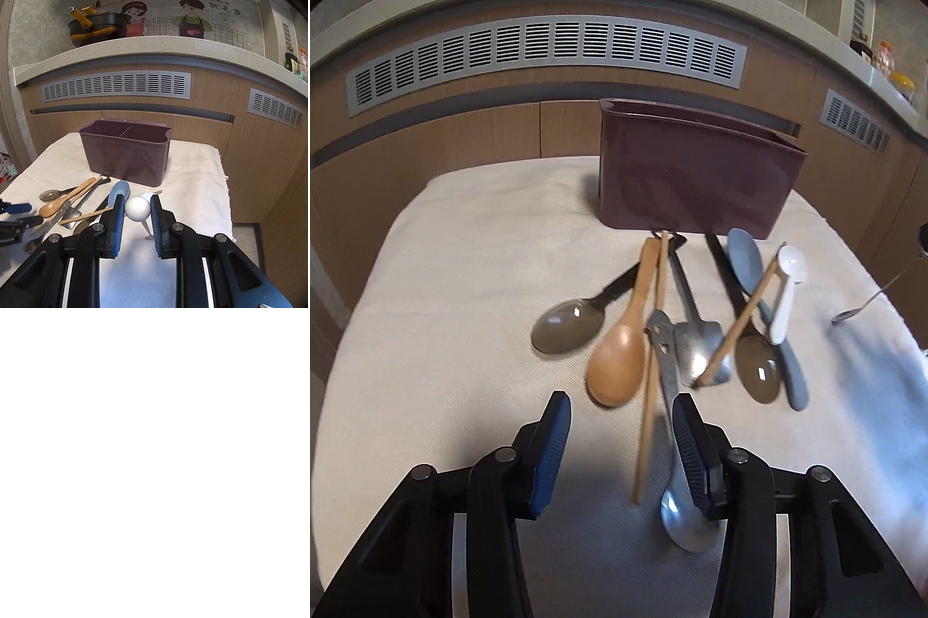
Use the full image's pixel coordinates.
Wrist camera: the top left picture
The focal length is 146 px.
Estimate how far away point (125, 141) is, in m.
0.251
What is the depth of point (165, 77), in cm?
35.9
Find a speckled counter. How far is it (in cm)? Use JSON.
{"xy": [138, 45], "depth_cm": 30.4}
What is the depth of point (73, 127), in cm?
54.7
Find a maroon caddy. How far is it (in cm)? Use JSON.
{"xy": [126, 161], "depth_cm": 28.0}
